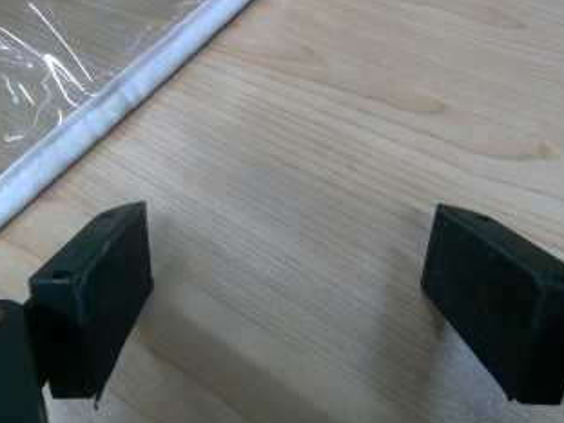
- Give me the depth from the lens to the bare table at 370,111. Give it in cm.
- 13.7cm
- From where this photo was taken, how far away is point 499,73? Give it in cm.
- 15.0cm
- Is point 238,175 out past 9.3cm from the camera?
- yes
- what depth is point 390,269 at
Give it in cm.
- 11.0cm
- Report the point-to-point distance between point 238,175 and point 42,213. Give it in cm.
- 5.9cm
